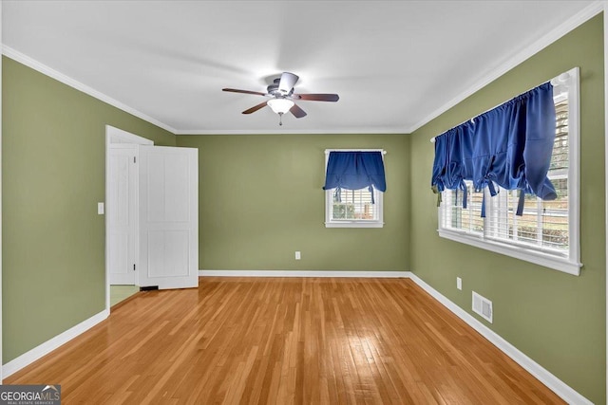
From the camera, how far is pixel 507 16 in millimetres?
1902

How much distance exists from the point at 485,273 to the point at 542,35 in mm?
2094

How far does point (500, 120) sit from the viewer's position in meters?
2.51

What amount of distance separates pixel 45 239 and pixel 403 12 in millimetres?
3440

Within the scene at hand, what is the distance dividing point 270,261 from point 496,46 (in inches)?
161

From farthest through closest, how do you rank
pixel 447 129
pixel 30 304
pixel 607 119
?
pixel 447 129 > pixel 30 304 > pixel 607 119

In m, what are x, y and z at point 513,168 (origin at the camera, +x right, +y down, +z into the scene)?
(1.66, -0.27, 2.27)

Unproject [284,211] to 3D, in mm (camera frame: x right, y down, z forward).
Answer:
(-337, 148, 4945)

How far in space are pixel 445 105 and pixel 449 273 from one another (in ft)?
6.96

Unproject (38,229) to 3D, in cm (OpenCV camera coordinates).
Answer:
(-233, 23, 251)

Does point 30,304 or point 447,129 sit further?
point 447,129

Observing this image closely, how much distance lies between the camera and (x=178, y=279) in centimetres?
434

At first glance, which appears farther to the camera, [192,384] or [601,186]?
[192,384]

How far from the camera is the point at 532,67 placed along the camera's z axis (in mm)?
2281

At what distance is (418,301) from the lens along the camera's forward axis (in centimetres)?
381

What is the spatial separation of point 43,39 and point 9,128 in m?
0.76

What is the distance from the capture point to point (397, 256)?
491cm

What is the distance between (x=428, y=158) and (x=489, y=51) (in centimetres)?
195

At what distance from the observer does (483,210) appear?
2855mm

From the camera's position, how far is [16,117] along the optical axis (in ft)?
7.68

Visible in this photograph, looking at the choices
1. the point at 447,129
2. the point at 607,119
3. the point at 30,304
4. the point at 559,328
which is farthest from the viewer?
the point at 447,129

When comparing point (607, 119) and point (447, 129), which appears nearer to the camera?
point (607, 119)

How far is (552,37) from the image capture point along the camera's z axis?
6.78ft
